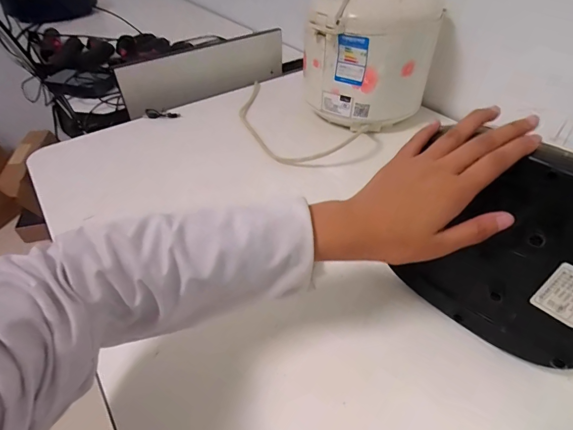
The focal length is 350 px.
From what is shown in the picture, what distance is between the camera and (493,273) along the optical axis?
321 millimetres

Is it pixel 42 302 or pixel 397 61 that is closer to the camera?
pixel 42 302

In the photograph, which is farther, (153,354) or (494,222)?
(153,354)

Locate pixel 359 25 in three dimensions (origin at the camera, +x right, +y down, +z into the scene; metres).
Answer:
(0.109, -0.284, 0.530)

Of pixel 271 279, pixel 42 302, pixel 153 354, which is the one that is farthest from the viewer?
pixel 153 354

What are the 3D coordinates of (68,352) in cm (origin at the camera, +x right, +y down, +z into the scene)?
(-12.6, 8.0, 20.5)

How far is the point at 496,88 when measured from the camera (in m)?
0.61

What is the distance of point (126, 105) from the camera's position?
2.346ft

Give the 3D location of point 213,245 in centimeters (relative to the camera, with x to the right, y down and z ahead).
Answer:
(-5.2, 2.2, 24.9)

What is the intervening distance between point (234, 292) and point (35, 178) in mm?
482

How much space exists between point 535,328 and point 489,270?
5.8cm

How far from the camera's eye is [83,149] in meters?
0.65

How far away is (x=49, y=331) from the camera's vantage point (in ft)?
0.65

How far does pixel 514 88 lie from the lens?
599mm

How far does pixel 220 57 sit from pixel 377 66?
38.0cm

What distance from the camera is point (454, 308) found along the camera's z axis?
359mm

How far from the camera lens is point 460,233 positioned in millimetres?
262

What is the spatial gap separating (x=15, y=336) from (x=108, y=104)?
25.17 inches

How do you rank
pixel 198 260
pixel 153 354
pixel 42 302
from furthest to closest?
1. pixel 153 354
2. pixel 198 260
3. pixel 42 302

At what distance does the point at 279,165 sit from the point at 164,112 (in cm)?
29.9

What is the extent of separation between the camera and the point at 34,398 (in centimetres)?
19.2

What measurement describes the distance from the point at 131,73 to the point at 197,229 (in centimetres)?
56.7

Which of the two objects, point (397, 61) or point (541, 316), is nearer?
point (541, 316)
